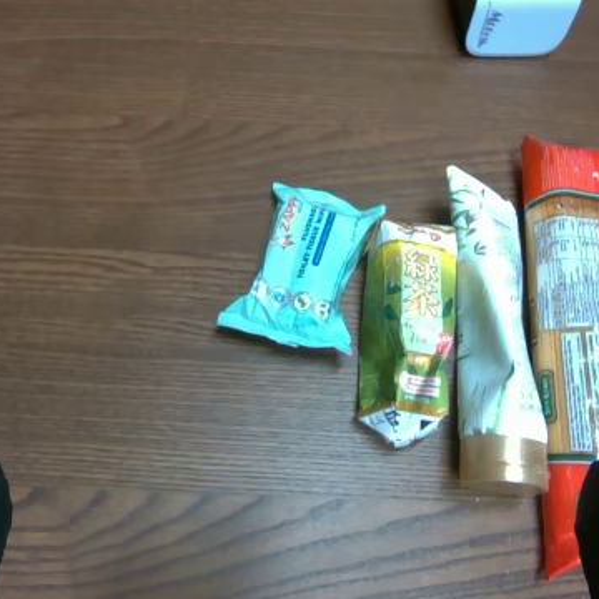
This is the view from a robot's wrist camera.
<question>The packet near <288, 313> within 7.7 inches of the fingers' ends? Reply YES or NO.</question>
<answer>NO.</answer>
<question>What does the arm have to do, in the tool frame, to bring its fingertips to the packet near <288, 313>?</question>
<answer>0.1 inches right; 3.4 inches down; 9.2 inches forward.</answer>
